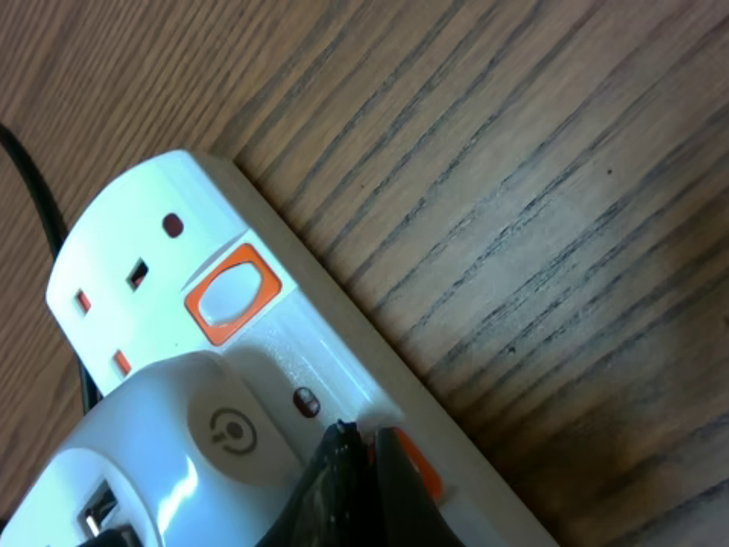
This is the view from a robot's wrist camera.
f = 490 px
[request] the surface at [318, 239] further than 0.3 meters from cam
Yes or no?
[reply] No.
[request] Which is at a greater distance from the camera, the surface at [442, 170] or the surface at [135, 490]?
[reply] surface at [442, 170]
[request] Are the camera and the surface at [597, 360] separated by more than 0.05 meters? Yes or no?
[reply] Yes.
